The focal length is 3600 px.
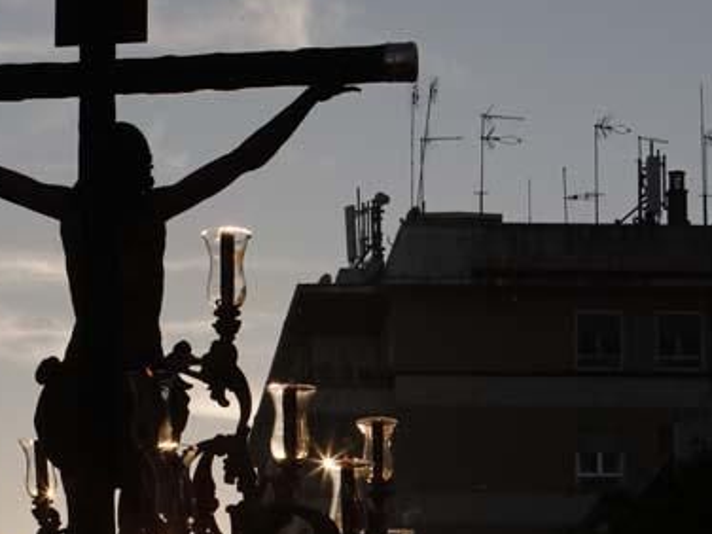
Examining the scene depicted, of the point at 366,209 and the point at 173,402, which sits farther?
the point at 366,209

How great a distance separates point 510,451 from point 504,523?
1504 millimetres

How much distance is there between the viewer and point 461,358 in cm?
6444

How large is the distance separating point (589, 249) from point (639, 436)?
3.82 metres

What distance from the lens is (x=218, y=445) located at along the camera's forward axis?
1163 centimetres

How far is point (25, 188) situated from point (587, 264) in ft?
179

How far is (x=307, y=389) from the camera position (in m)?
12.4

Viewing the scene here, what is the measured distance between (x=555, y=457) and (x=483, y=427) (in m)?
1.42

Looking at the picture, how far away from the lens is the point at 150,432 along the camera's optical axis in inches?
429

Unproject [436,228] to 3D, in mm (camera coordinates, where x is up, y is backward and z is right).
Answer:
(703, -65197, 1457)

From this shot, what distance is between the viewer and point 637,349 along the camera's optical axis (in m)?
65.7

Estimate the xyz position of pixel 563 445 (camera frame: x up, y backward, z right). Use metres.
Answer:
(-3.19, -64.13, 3.69)

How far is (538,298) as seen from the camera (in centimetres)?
6514

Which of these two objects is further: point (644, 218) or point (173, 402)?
point (644, 218)

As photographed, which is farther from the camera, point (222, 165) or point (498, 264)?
point (498, 264)

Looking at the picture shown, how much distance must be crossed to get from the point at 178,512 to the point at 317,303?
57.7 m

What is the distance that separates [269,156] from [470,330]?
52679 millimetres

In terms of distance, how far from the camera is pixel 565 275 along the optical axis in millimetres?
65577

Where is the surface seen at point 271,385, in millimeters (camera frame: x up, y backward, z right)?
(-440, -13372, -313)

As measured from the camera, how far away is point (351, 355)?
232 feet

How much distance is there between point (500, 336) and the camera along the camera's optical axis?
64693mm
